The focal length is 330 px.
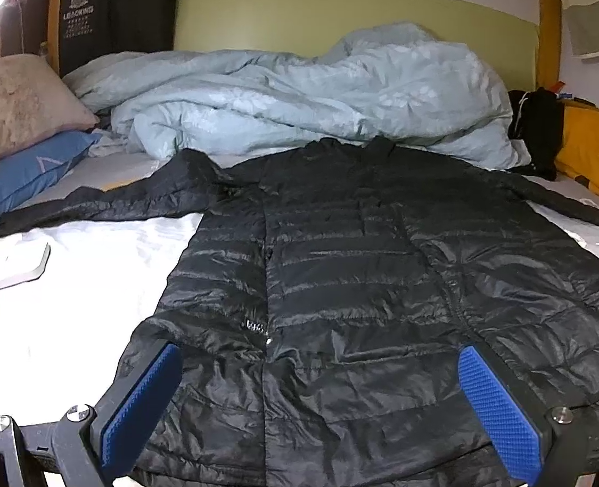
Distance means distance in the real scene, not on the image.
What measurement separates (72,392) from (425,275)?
1.133ft

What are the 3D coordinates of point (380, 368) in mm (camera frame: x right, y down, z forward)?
(58, 91, 221)

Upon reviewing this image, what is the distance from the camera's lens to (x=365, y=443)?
17.0 cm

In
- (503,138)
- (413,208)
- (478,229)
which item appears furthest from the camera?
(503,138)

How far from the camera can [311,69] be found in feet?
2.620

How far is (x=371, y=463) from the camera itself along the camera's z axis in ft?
0.514

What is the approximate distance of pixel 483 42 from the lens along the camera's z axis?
3.110 ft

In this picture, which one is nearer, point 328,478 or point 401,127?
point 328,478

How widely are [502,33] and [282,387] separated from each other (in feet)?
4.693

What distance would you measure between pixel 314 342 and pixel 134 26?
1.217m

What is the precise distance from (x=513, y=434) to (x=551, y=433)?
0.012 m

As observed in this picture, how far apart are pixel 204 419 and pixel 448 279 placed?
25.8 cm

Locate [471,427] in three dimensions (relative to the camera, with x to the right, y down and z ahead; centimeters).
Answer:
(11.0, 11.9, 16.6)

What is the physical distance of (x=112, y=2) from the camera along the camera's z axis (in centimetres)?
79.6

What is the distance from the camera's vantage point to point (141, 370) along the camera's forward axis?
8.7cm

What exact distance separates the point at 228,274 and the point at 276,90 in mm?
682

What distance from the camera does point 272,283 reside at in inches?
12.53

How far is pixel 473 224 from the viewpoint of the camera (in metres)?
0.412

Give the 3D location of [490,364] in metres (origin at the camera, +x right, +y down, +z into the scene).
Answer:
(0.058, 0.037, 0.083)

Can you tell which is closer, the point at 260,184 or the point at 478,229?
the point at 478,229

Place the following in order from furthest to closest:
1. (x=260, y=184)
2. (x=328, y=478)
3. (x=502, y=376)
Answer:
(x=260, y=184)
(x=328, y=478)
(x=502, y=376)

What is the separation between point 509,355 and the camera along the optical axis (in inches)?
8.20

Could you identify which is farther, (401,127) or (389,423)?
(401,127)
